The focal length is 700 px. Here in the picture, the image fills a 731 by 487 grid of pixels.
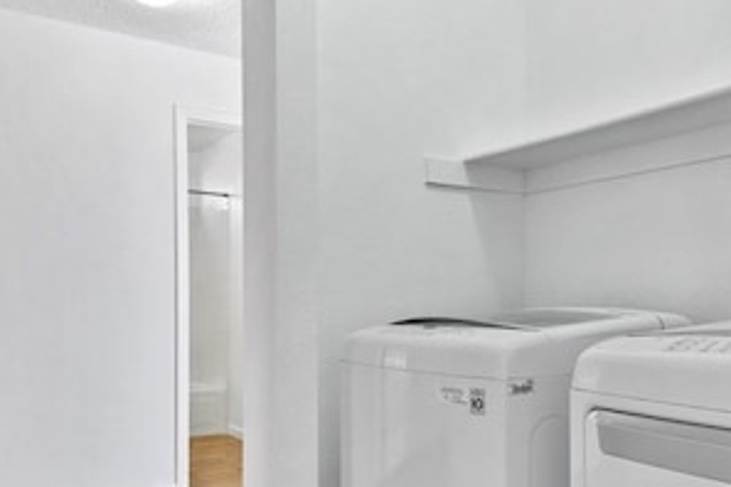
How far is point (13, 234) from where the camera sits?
3.30m

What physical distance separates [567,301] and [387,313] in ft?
1.73

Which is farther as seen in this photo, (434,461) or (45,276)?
(45,276)

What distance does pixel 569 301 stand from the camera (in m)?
1.99

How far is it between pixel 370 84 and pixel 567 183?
63cm

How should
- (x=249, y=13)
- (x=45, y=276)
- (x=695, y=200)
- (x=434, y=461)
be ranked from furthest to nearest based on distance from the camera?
(x=45, y=276) > (x=249, y=13) > (x=695, y=200) > (x=434, y=461)

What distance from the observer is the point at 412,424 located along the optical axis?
142 cm

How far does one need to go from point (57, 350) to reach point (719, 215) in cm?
285

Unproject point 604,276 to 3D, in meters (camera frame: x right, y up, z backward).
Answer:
(0.67, -0.09, -1.89)

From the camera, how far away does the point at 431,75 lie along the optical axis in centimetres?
212

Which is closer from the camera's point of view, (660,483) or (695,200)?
(660,483)

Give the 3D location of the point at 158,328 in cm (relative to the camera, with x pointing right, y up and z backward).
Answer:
(-97, -42, -355)

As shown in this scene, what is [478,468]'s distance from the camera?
1.25 metres

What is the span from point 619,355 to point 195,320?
4.63m

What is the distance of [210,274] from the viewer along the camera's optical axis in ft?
17.7

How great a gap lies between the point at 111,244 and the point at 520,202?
2.09m

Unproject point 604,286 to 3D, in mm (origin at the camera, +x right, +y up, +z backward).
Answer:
(670, -122, -1883)

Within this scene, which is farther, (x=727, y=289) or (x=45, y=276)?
(x=45, y=276)

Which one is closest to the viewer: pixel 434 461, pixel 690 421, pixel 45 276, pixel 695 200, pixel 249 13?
pixel 690 421

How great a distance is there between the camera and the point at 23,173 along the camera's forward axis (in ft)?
11.0

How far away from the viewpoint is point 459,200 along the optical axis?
212 cm

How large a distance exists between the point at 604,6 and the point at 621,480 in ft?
4.91

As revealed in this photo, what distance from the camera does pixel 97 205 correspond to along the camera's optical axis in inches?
136
